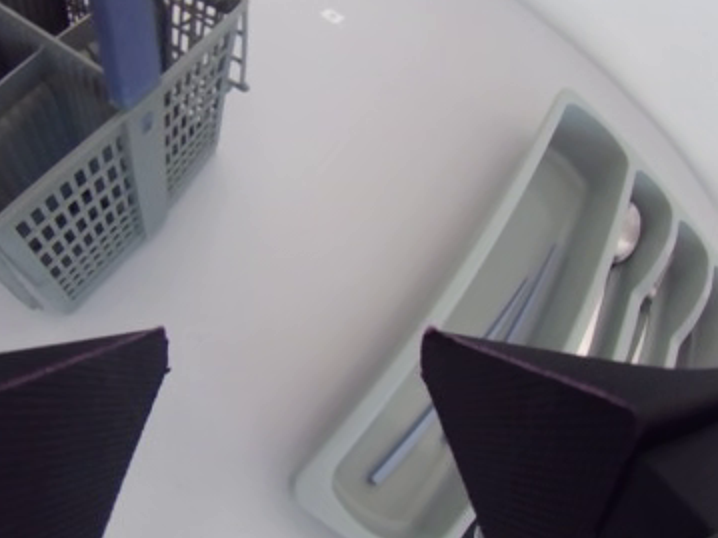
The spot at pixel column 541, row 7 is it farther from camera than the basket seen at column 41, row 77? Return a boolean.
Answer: True
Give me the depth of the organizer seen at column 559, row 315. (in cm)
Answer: The camera is 27.8 cm from the organizer seen at column 559, row 315.
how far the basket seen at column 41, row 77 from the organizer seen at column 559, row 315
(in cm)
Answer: About 31.7 cm.
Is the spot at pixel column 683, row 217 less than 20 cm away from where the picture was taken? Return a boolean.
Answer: False
